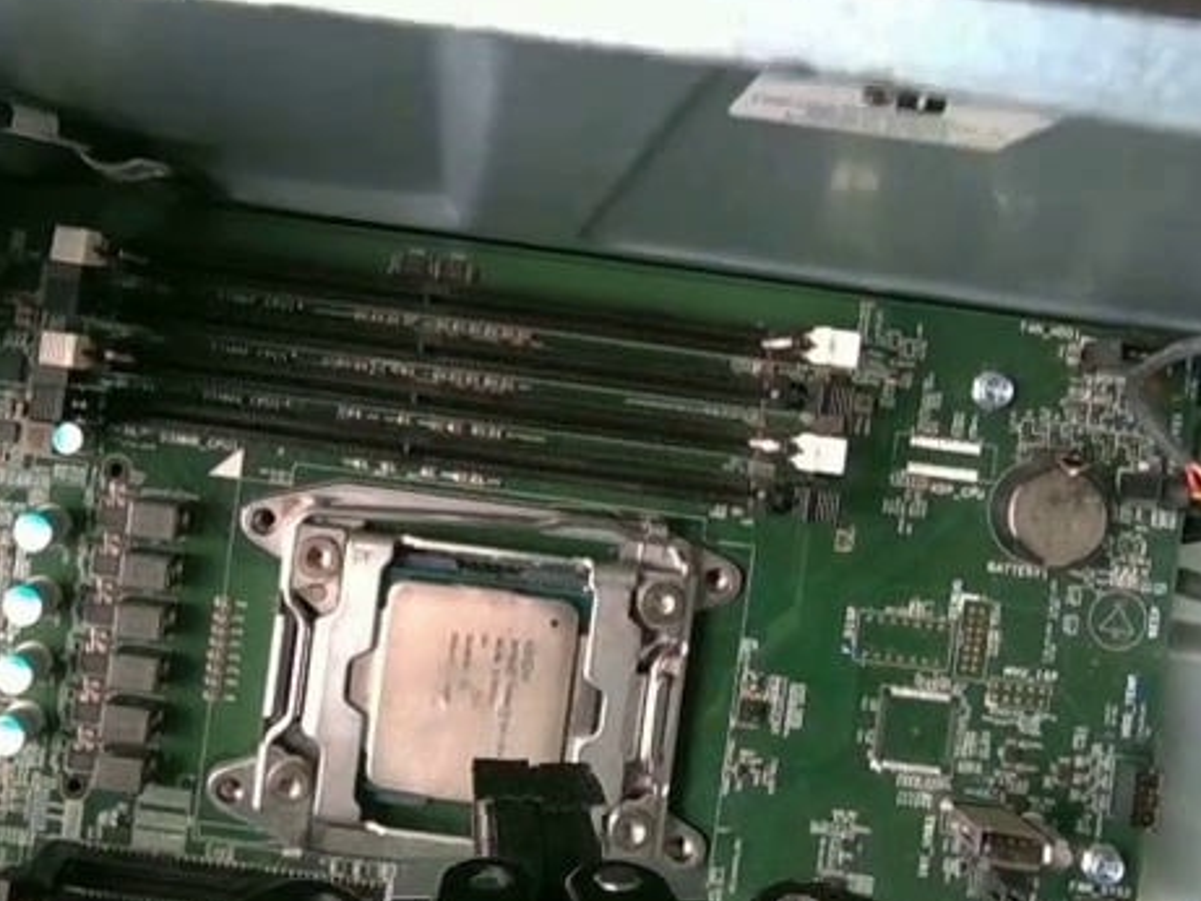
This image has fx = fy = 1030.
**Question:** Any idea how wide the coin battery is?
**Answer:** About 0.9 inches.

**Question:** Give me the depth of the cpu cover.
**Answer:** About 8.1 inches.

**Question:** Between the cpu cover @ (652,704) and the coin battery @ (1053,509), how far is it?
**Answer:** About 3.6 inches.

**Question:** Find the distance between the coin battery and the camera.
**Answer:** About 8.2 inches.

